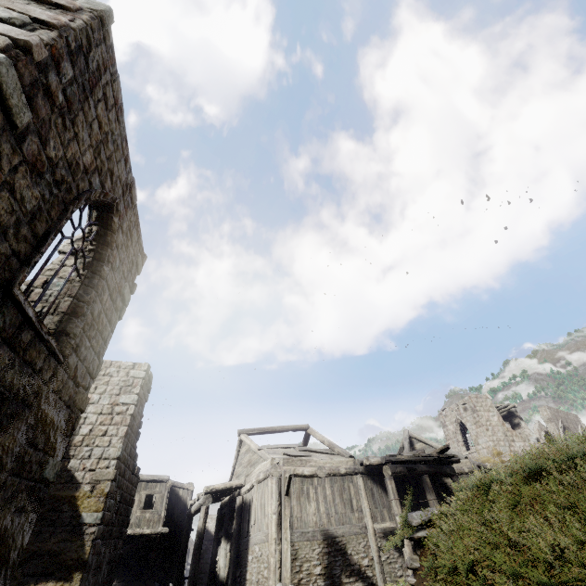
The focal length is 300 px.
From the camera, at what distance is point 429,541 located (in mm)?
3932

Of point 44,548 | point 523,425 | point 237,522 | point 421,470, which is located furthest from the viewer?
point 523,425

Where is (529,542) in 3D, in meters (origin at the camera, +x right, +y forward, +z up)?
(2.02, 2.52, -2.13)

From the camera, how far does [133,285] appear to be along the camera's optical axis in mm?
8569

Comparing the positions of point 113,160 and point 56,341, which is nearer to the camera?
point 56,341

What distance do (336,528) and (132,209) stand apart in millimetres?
15599

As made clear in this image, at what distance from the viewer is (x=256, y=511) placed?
14595mm

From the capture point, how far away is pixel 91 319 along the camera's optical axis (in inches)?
246

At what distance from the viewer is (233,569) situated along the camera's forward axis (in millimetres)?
14763

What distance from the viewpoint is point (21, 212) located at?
3.73 meters

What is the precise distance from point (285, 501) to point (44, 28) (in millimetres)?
14734

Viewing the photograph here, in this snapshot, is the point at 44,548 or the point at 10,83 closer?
the point at 10,83

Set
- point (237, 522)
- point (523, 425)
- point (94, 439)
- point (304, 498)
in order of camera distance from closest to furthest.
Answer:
point (94, 439) < point (304, 498) < point (237, 522) < point (523, 425)

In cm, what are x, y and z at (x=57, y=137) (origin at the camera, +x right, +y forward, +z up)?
(-333, 421, 220)

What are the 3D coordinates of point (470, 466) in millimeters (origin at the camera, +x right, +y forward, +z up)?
(11646, 19422, -11417)

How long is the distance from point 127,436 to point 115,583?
14.2m

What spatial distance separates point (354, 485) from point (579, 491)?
15.3 m

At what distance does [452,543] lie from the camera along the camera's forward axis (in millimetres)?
3347

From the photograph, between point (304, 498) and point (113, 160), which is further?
point (304, 498)

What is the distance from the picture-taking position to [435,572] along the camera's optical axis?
11.9 feet

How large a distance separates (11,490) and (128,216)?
225 inches

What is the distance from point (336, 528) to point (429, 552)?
40.9 ft

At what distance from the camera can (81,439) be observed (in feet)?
38.7
